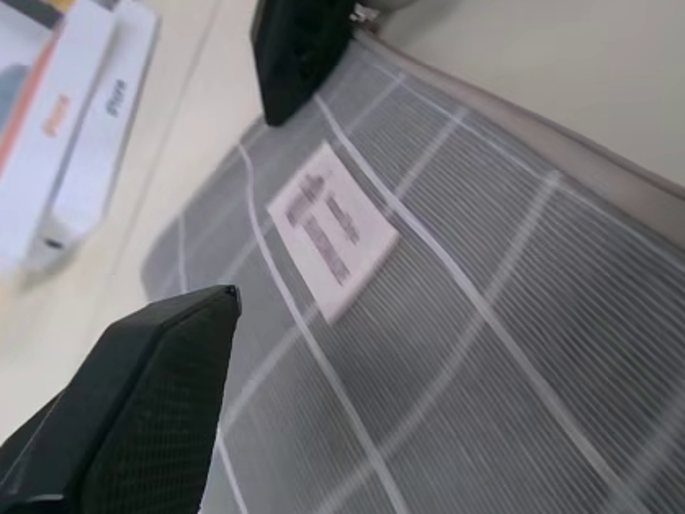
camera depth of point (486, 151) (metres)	0.125
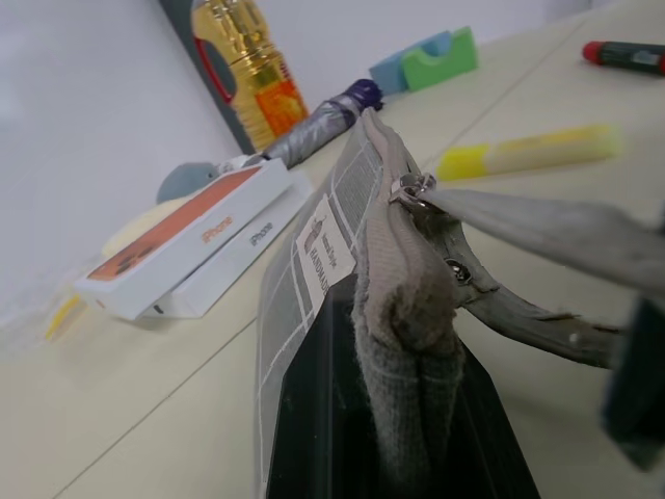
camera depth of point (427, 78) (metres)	0.573
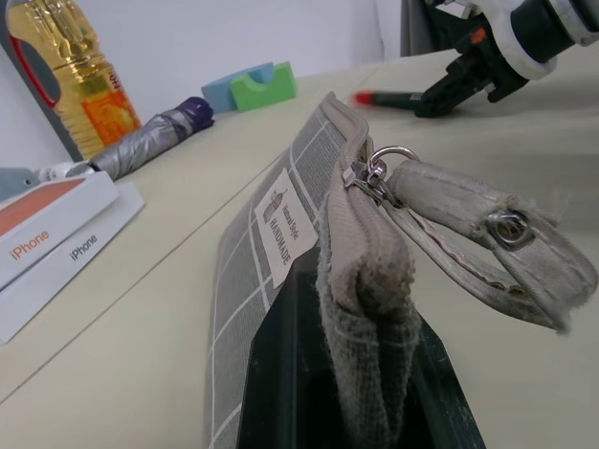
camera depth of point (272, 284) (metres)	0.135
